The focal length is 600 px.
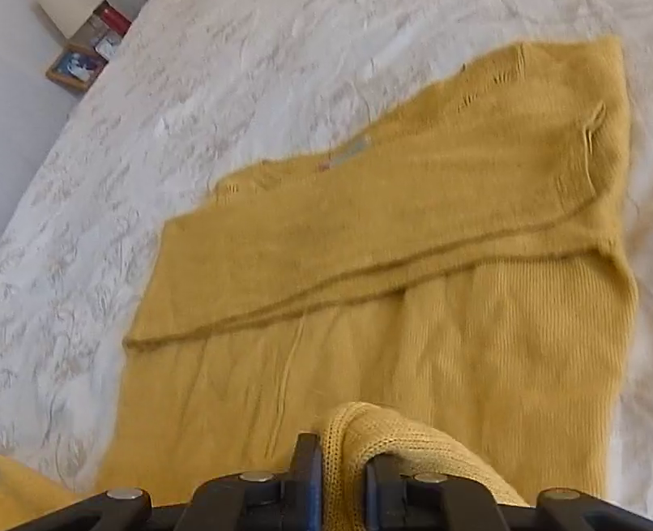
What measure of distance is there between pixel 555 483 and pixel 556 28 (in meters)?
0.29

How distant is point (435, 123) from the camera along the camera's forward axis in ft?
1.25

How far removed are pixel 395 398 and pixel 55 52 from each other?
2.16 metres

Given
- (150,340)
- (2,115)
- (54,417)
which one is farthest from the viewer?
(2,115)

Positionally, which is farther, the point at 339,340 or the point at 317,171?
the point at 317,171

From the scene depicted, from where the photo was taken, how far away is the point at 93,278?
2.104ft

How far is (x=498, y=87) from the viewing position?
0.36 meters

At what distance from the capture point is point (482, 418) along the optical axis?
231 mm

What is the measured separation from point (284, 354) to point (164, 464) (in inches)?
4.54

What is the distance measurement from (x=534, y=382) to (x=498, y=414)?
1.9 centimetres

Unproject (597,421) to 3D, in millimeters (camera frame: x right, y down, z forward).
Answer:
(96, 54, 193)

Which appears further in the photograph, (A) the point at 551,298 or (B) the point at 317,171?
(B) the point at 317,171

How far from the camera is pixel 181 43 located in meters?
1.03

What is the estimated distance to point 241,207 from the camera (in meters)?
0.49

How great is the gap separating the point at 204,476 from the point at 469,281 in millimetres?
187

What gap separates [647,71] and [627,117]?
0.114 ft

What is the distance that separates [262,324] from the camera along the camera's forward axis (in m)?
0.38

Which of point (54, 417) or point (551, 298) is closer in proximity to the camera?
point (551, 298)

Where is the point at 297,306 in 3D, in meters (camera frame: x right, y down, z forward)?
(-0.017, 0.024, 0.359)

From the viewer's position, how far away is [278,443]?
304 millimetres

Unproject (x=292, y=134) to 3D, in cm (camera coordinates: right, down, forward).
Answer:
(-2.9, -11.2, 50.8)

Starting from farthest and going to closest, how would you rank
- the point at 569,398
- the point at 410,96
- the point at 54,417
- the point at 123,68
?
the point at 123,68, the point at 54,417, the point at 410,96, the point at 569,398

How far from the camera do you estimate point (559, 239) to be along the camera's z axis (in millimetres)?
259
